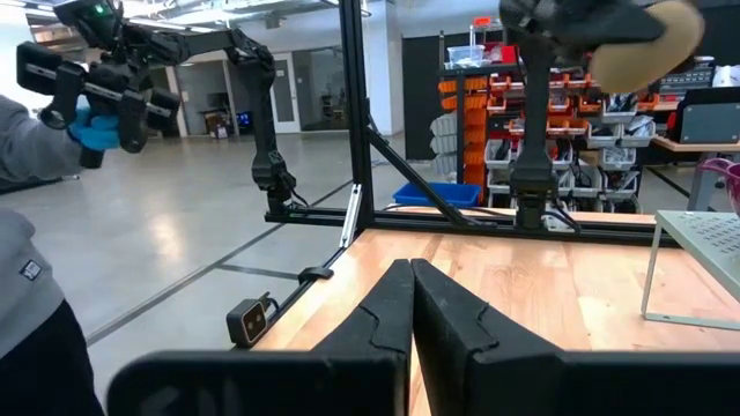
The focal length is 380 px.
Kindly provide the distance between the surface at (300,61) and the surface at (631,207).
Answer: 4.64 metres.
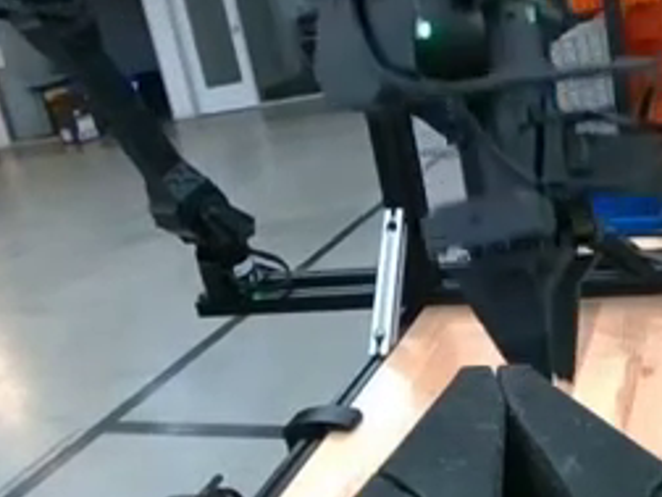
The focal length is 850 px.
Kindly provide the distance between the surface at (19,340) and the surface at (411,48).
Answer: 3.70 metres.
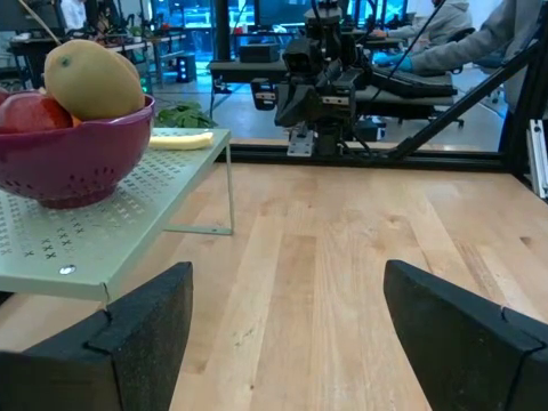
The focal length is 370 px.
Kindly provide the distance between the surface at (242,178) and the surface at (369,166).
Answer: 0.27 metres.
